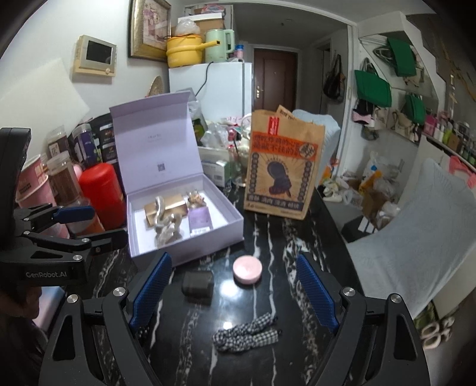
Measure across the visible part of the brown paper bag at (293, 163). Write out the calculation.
True size ≈ 14.7 cm
Edge pixels: (249, 155), (318, 168)
Apparent size = √((318 − 249)² + (168 − 155)²) = 70 px
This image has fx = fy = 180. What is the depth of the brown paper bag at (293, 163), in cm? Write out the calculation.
Depth = focal length × true size / apparent size = 180 × 14.7 / 70 = 37.8 cm
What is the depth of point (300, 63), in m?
2.69
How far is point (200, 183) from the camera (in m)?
0.51
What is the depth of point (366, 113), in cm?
133.0
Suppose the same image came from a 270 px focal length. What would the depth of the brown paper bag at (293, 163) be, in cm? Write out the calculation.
Depth = focal length × true size / apparent size = 270 × 14.7 / 70 = 56.7 cm
